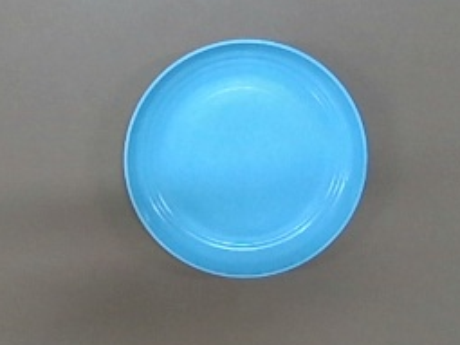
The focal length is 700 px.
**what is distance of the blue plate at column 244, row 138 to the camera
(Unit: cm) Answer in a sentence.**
Measured from the camera, the blue plate at column 244, row 138 is 58.5 centimeters away.

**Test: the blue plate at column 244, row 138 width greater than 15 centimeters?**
Yes.

